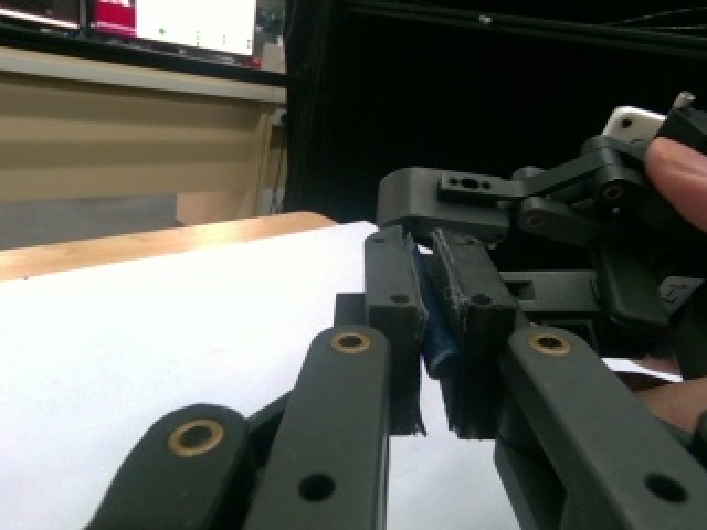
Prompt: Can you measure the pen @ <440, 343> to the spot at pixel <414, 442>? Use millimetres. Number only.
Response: 211

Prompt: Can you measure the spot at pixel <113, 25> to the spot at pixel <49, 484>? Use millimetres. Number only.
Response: 1917

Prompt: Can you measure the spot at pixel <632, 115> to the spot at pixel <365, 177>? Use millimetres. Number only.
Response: 1288

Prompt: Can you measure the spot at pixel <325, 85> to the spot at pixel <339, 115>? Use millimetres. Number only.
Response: 97

